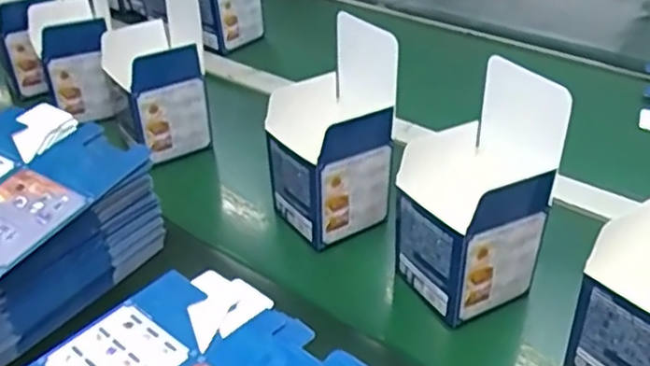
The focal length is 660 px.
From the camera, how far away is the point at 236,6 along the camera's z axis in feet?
2.907

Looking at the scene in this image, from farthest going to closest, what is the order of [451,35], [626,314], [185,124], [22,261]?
[451,35] > [185,124] > [22,261] > [626,314]

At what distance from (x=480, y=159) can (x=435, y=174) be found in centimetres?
4.9

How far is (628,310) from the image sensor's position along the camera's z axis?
1.381ft

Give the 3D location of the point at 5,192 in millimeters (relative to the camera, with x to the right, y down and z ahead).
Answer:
(-247, 8, 513)

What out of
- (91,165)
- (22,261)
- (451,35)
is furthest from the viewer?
(451,35)

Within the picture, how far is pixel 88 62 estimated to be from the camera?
746 mm

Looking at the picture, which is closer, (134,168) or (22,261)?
(22,261)

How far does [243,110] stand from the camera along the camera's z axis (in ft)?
2.989

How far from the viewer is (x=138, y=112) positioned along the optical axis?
66.1cm

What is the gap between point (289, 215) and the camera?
0.611 meters

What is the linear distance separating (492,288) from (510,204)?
0.081m

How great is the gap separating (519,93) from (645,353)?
194mm

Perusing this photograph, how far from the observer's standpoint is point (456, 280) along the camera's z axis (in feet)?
1.630

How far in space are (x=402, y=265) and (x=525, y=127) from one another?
0.149 meters

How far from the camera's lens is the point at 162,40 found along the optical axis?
721 mm

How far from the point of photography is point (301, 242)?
604mm

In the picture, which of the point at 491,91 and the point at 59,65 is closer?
the point at 491,91

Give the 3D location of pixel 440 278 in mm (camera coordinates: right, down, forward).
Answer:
(89, 74, 512)

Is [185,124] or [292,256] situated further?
[185,124]

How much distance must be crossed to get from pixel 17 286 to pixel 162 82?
10.14 inches

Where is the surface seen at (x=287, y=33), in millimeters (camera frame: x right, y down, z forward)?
(-56, -220, 975)

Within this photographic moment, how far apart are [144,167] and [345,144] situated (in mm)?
167
